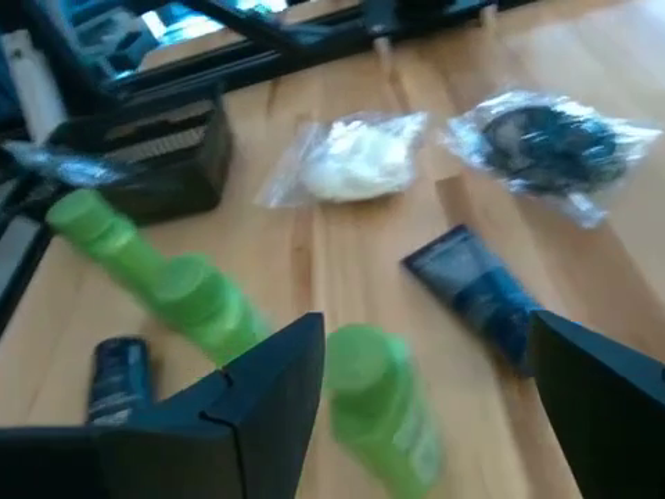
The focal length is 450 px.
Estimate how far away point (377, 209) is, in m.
0.300
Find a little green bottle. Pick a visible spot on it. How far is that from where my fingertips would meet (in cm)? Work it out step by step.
Where the fingertips would meet: at (435, 326), depth ≈ 10.9 cm
Little green bottle: at (97, 229), depth ≈ 21.2 cm
Forward = object depth - fingertip depth = 21.2 - 10.9 = 10.3 cm
Right of the fingertips ≈ -15.1 cm
Down from the fingertips ≈ -2.8 cm
Total distance = √(forward² + right² + down²) = √(10.3² + (-15.1)² + (-2.8)²) = 18.5 cm
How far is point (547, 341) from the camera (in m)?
0.094
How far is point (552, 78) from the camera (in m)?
0.352
